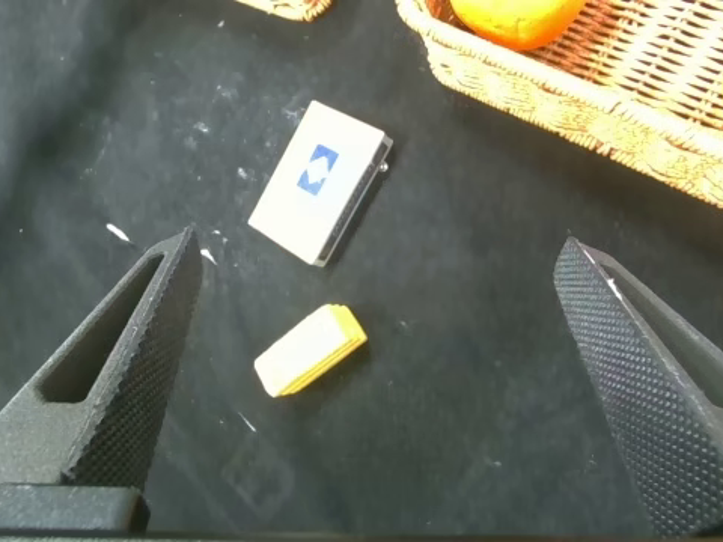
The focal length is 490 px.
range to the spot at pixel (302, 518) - 31.8 centimeters.
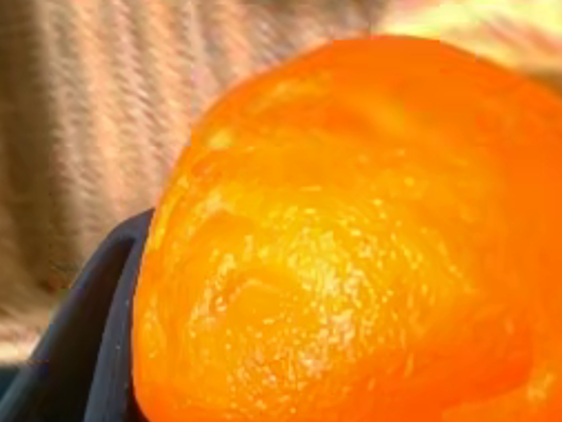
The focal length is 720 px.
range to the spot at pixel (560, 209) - 7.5 centimeters.
